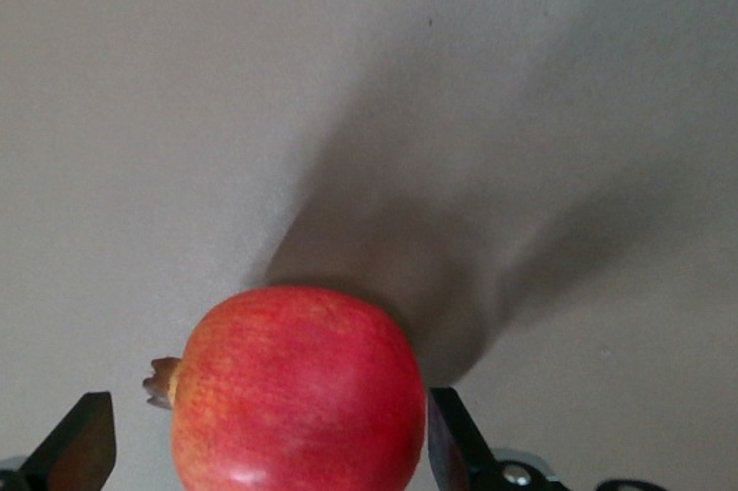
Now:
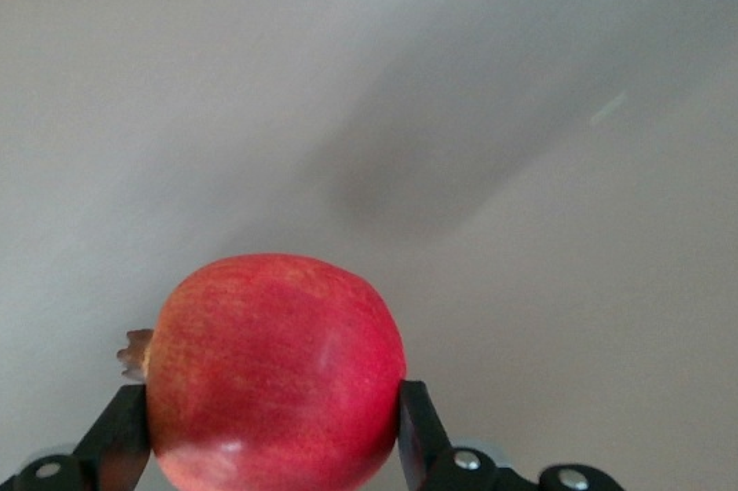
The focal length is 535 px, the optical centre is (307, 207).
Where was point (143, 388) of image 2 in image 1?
on the gripper
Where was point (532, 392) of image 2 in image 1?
out of view
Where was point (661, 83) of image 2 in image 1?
out of view
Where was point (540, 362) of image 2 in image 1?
out of view
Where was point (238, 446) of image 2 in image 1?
moved
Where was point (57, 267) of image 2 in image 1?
out of view
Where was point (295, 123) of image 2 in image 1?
out of view
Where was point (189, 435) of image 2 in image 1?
moved
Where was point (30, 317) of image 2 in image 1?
[99, 53]
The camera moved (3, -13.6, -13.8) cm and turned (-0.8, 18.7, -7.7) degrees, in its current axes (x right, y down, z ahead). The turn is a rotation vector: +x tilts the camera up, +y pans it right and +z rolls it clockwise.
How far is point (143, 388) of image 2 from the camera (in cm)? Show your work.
Same point in image 1: it moves with the camera, so can't triangulate
Depth ≈ 14.8 cm
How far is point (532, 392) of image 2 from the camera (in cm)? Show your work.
Same point in image 1: out of view, so can't triangulate
Depth ≈ 29.4 cm
